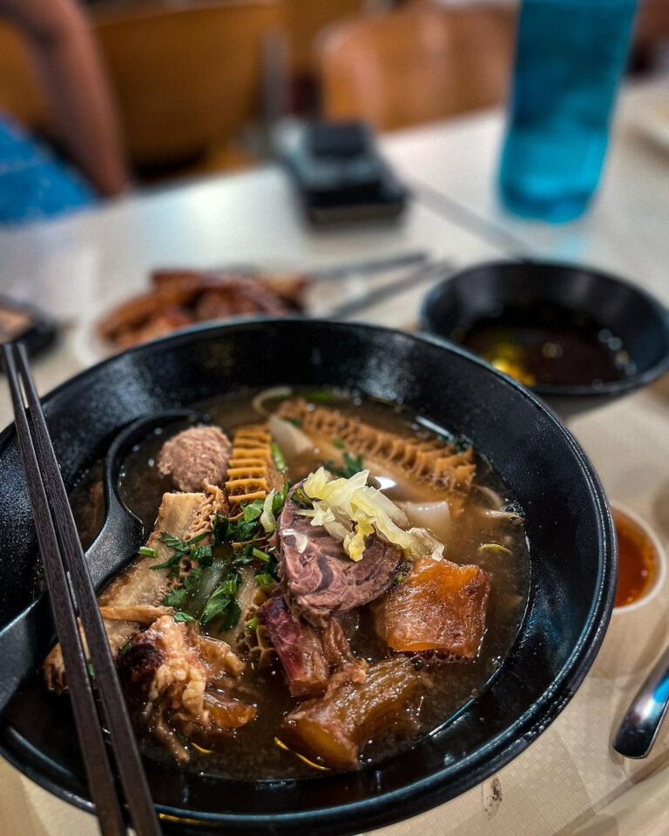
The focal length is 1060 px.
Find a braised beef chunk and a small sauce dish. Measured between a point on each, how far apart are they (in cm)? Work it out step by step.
Braised beef chunk: at (328, 567), depth ~ 35.0 cm
Small sauce dish: at (637, 561), depth ~ 44.2 cm
Gap across the image ~ 12.9 cm
Depth gap = 44.2 - 35.0 = 9.2 cm
Total distance = sqrt(gap across the image**2 + depth gap**2) = sqrt(12.9**2 + 9.2**2) = 15.8 cm
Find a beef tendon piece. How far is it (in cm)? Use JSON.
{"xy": [185, 684], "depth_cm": 33.6}
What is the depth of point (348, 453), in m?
0.435
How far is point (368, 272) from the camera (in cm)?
64.9
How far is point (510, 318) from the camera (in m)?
0.567
